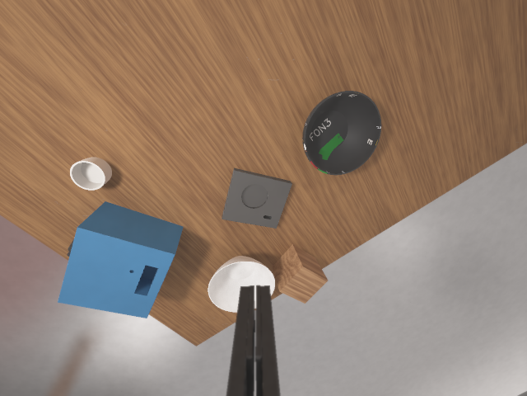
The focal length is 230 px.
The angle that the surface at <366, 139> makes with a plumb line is 26 degrees.
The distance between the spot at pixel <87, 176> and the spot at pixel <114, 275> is 4.6 inches.
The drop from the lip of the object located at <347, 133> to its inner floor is 1.4 inches.
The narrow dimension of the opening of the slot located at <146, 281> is 0.6 inches.
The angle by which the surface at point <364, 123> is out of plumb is 32 degrees.
